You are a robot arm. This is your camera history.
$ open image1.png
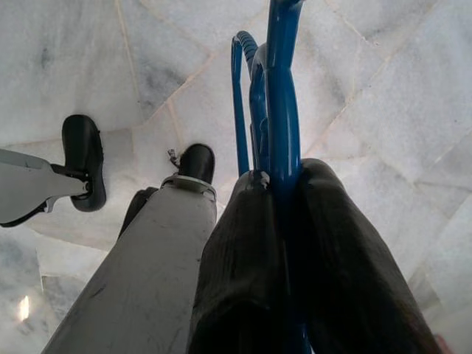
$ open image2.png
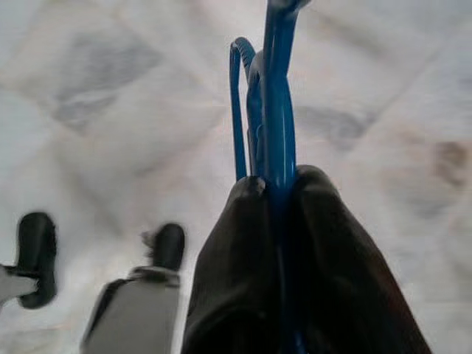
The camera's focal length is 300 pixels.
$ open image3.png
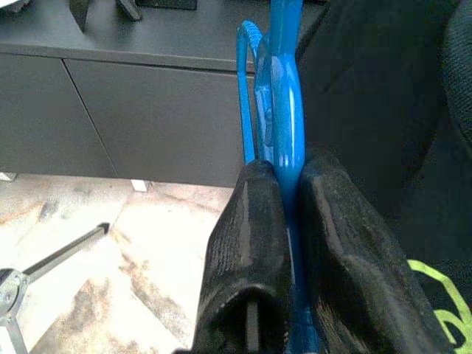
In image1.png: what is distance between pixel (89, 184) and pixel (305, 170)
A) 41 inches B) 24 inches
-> B) 24 inches
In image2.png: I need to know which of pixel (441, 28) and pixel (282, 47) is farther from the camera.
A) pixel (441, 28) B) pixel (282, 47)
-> A) pixel (441, 28)
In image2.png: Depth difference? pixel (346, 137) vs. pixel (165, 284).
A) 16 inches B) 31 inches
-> A) 16 inches
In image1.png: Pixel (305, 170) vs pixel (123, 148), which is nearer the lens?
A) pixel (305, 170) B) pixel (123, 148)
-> A) pixel (305, 170)
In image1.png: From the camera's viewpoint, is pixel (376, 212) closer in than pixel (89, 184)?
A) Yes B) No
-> B) No
